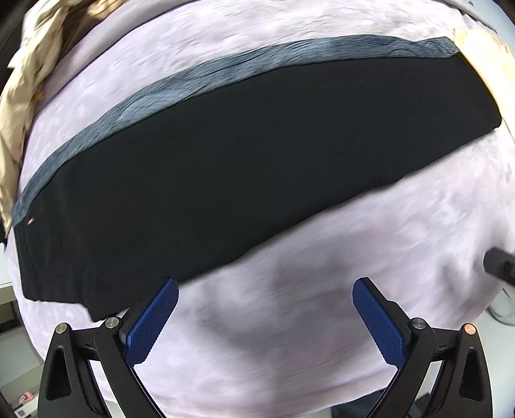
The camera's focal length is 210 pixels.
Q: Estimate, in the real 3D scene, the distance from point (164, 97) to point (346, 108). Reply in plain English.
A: Around 0.221 meters.
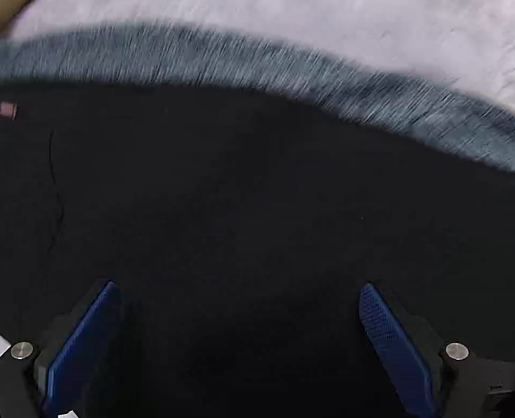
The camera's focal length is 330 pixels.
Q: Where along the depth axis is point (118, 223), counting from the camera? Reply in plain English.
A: I'd estimate 0.140 meters.
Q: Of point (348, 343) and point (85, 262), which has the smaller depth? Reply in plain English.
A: Closer: point (348, 343)
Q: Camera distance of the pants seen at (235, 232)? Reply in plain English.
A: I'd estimate 0.131 meters.
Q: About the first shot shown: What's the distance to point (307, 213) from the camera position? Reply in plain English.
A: Somewhere near 0.199 meters.
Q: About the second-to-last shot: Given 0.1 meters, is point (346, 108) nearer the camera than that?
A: no
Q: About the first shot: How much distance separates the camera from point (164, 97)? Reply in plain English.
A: Approximately 0.221 meters.
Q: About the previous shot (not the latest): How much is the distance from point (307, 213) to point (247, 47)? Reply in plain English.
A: Close to 0.229 meters.
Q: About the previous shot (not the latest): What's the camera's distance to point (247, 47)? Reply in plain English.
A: 0.219 meters or so.
